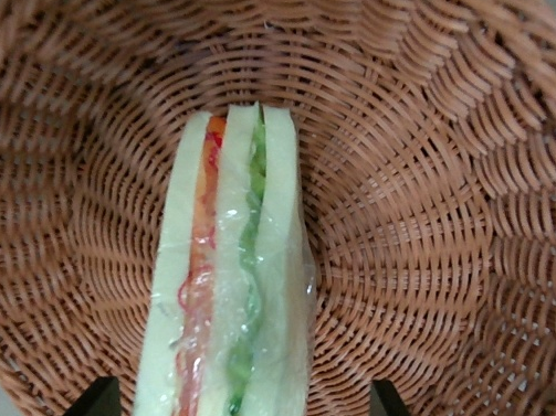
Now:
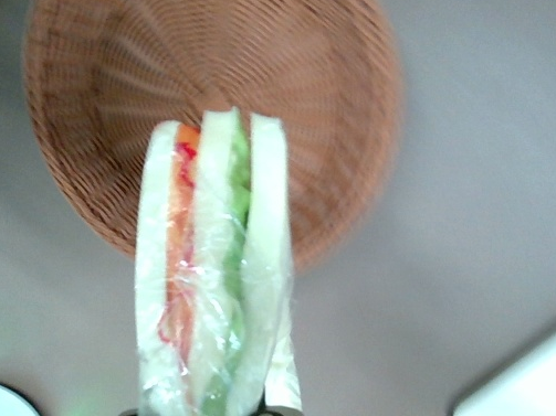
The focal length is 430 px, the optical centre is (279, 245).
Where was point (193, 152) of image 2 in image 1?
moved
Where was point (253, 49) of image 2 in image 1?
[365, 213]
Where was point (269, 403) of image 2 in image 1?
moved
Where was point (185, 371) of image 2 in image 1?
moved
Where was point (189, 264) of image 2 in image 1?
moved
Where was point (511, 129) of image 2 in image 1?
out of view
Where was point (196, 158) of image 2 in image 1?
moved
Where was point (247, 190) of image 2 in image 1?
moved
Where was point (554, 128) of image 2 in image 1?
out of view
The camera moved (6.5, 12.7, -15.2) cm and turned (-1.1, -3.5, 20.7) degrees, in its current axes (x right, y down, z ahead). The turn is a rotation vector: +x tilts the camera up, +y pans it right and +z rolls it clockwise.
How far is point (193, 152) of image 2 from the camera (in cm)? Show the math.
Same point in image 1: it moved, so can't triangulate
Estimated depth ≈ 13.4 cm
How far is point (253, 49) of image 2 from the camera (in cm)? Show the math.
Same point in image 1: (365, 213)
Lens distortion: small
Without the rotation = (365, 213) rotated by (1.1, 3.5, -20.7) degrees = (374, 171)
Shift in y = 171 − 49 = 122 px
Pixels from centre = 171 − 245 = -74 px
Depth = (focal length × move down − pixels from centre × move ahead) ÷ shift = (430 × 12.7 − (-74) × (-15.2)) ÷ 122 = (5461 − 1124.8) ÷ 122 = 4336.2 ÷ 122 = 35.5 cm
